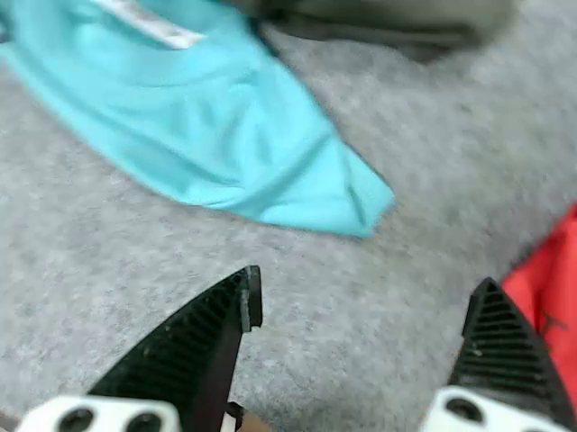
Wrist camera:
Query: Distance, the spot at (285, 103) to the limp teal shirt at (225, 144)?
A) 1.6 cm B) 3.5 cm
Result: B
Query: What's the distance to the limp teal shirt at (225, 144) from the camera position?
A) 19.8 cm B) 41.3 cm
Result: A
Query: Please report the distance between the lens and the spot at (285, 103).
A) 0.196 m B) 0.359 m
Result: A
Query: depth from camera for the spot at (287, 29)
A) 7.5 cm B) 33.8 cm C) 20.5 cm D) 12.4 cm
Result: C
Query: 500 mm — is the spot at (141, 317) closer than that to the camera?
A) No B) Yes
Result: B
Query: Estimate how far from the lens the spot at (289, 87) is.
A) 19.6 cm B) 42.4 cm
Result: A
